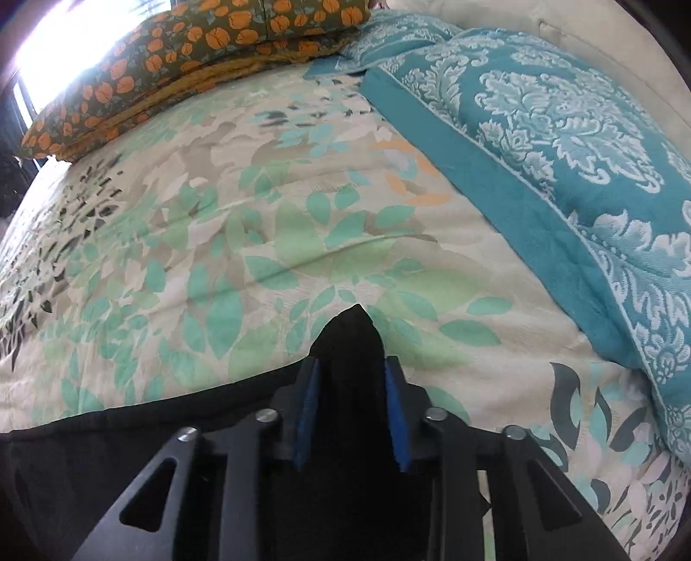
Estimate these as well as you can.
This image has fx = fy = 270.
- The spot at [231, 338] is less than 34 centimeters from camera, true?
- yes
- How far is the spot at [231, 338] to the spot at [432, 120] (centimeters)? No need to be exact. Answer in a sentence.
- The Euclidean distance from the spot at [231, 338] to the spot at [432, 120] measures 28 centimeters.
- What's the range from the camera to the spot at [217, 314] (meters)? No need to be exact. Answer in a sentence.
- The spot at [217, 314] appears at a camera distance of 0.15 meters.
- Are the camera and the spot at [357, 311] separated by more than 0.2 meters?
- no
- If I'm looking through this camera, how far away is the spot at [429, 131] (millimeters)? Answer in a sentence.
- The spot at [429, 131] lies at roughly 228 millimeters from the camera.
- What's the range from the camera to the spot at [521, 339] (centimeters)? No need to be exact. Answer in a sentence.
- The spot at [521, 339] lies at roughly 13 centimeters from the camera.
